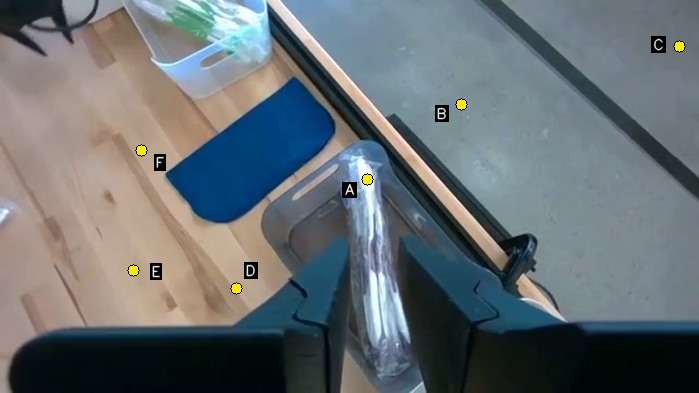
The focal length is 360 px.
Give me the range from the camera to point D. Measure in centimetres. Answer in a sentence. Point D sits 38.1 centimetres from the camera.
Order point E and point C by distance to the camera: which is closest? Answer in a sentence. From the camera's viewpoint, the closer of point E and point C is point E.
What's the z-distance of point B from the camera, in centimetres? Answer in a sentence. The camera is separated from point B by 137.9 centimetres.
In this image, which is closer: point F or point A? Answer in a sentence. Looking at point F and point A, what sits nearer the lens is point A.
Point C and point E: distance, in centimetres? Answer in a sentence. The Euclidean distance from point C to point E measures 205.9 centimetres.
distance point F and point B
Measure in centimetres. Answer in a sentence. In the real scene, point F and point B are separated by 121.1 centimetres, point to point.
